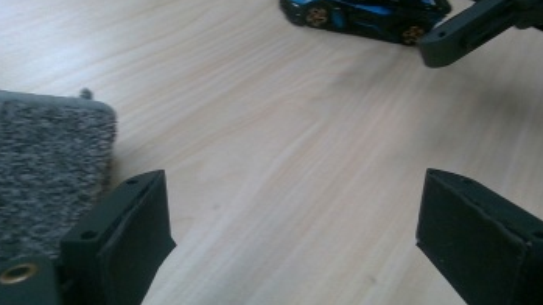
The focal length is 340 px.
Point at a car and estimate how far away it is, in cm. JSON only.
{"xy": [391, 11], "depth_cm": 29.2}
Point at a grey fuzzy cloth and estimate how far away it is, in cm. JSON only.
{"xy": [22, 145], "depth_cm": 13.4}
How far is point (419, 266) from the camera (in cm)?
17.5
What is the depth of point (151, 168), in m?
0.186
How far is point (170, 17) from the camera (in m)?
0.277
